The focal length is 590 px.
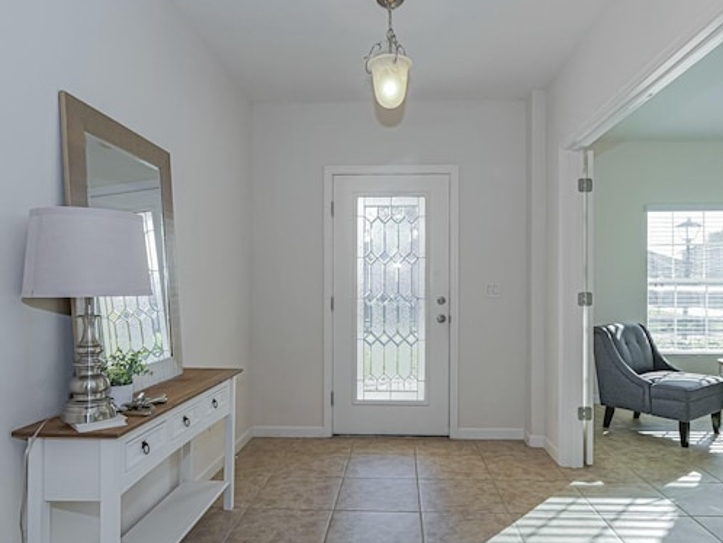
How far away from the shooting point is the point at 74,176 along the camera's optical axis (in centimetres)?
206

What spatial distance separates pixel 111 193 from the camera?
2.33 meters

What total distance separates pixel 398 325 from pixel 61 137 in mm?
2972

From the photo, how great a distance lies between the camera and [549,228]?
4143mm

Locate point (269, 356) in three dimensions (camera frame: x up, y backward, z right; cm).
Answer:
(-66, -464, -72)

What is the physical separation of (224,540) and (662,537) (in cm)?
203

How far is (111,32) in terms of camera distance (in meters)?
2.40

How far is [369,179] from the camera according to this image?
180 inches

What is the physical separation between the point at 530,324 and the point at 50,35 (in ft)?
11.4

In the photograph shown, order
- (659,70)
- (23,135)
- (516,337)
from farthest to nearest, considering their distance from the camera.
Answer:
1. (516,337)
2. (659,70)
3. (23,135)

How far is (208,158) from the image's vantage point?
3.62 m

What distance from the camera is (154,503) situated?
9.07ft

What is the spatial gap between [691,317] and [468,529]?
4178mm

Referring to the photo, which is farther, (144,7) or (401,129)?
(401,129)

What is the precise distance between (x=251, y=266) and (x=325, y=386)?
3.60 ft

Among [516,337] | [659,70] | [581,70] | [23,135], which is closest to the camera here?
[23,135]

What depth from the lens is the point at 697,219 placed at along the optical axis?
5806mm

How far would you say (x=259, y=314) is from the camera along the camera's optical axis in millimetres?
4637

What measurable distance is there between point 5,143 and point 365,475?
2.71m

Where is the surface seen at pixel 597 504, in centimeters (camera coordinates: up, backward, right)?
(-126, -312, 127)

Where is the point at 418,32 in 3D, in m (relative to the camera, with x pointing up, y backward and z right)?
(1.34, -3.33, 0.32)

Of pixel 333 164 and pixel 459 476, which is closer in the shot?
pixel 459 476
